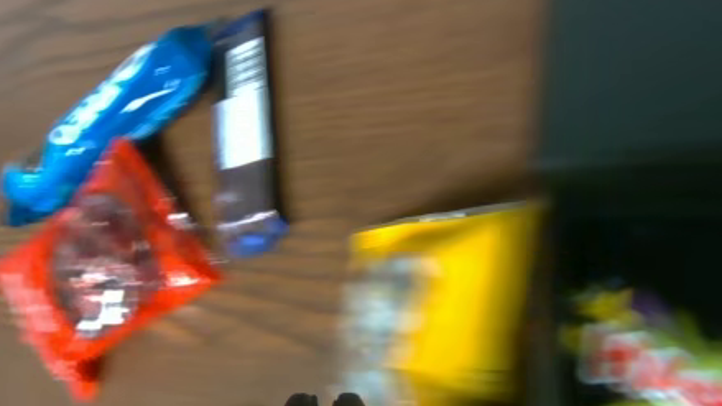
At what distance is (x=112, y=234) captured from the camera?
11.49 inches

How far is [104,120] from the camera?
0.321 m

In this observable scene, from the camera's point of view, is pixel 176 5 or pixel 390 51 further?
pixel 176 5

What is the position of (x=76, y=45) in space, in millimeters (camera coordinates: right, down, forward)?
(-221, -122, 403)

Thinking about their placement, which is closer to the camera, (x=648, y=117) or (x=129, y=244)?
(x=648, y=117)

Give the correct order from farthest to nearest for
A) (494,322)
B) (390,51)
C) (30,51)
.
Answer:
1. (30,51)
2. (390,51)
3. (494,322)

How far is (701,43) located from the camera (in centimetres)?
16.5

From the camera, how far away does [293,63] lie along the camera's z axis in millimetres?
308

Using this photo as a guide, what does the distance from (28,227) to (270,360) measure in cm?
24.2

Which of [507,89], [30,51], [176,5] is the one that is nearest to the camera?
[507,89]

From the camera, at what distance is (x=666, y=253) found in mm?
208

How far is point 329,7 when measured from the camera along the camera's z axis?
0.998 feet

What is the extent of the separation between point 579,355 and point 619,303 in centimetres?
2.4

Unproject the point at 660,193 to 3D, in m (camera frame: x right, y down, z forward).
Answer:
(0.090, -0.003, 0.168)

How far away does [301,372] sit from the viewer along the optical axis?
0.268 m

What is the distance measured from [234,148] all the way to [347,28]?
0.090m

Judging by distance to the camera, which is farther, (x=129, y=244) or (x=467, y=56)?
(x=129, y=244)

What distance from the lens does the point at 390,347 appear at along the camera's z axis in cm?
18.8

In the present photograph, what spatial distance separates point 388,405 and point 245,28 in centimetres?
22.8

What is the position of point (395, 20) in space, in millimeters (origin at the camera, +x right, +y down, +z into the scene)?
(17, -94, 284)

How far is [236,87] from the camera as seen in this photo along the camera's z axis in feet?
0.995

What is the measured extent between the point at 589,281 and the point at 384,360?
0.082 metres

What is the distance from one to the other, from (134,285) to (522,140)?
212 millimetres
